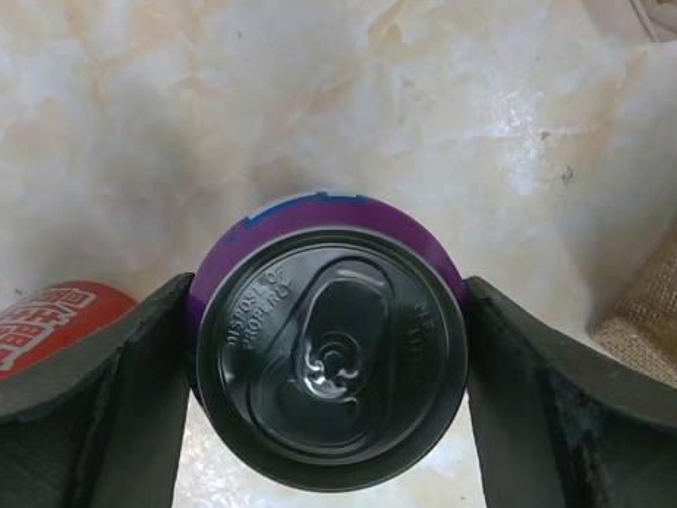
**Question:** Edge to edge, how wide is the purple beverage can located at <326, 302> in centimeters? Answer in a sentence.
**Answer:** Edge to edge, the purple beverage can located at <326, 302> spans 5.6 cm.

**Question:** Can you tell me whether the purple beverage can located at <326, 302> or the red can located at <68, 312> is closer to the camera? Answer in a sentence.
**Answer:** For the purple beverage can located at <326, 302> versus the red can located at <68, 312>, closer to the camera is the purple beverage can.

